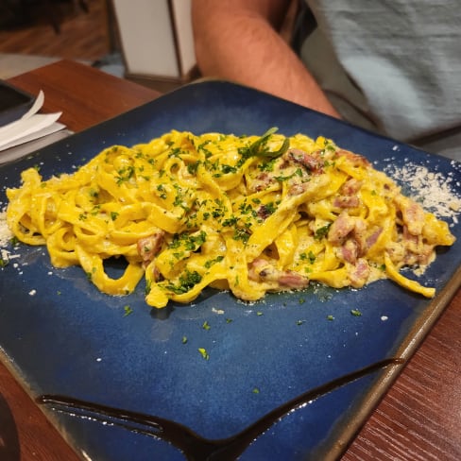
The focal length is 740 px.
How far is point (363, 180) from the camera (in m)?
0.421
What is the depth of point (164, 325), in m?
0.372
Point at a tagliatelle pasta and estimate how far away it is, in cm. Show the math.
Position in the image: (226, 216)
Edge pixels: (7, 213), (445, 224)
Span in the image = sqrt((445 - 7)^2 + (224 - 213)^2) = 438 px
True span ≈ 24.5 cm
Depth = focal length * true span / span in the image = 740 * 24.5 / 438 = 41.4 cm
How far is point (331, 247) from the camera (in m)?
0.403
